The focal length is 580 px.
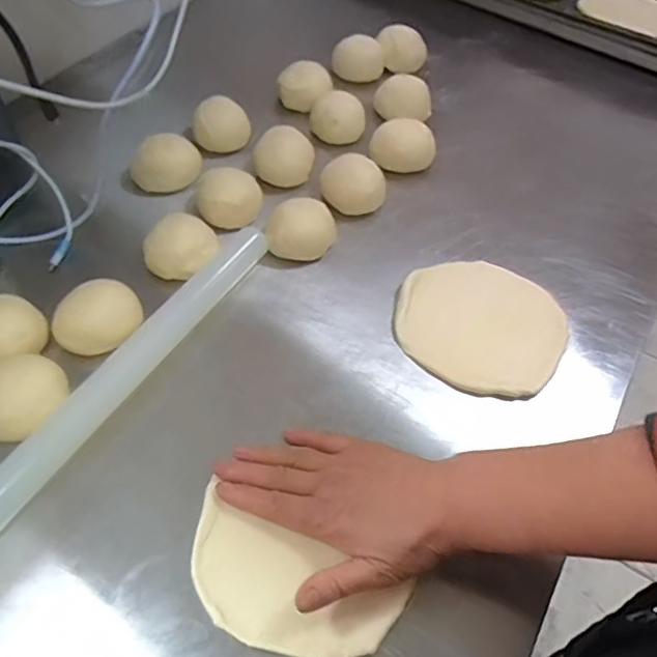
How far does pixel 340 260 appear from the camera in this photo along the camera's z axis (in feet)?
1.778

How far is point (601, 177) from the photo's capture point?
2.090 feet

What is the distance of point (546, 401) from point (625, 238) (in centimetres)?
23.3

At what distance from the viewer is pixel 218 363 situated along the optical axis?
48.2 cm

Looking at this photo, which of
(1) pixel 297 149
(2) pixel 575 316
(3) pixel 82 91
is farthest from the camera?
(3) pixel 82 91

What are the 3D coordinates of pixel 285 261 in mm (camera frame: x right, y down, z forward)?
(-40, -62, 538)

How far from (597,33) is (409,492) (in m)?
0.717

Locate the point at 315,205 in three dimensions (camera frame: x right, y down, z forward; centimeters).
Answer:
(-1.2, -11.6, 54.6)

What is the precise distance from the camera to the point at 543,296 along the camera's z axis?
20.79 inches

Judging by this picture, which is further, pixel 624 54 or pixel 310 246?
pixel 624 54

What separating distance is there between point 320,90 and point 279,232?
0.225 meters

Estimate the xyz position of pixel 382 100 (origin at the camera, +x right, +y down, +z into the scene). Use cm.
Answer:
(6.2, -26.2, 66.2)

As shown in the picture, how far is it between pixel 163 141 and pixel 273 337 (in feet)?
0.786

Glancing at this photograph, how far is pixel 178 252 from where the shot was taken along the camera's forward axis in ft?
1.633

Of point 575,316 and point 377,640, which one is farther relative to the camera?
point 575,316

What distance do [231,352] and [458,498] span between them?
22.6 cm

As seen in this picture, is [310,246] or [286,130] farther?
[286,130]

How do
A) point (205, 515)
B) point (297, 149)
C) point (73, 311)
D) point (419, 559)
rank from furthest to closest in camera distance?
1. point (297, 149)
2. point (73, 311)
3. point (205, 515)
4. point (419, 559)

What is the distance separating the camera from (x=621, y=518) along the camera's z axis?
30.2 cm

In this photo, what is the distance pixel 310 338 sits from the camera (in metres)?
0.493

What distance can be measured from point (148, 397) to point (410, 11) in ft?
2.450

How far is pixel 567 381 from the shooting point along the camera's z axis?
477mm

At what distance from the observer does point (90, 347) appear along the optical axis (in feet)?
1.525
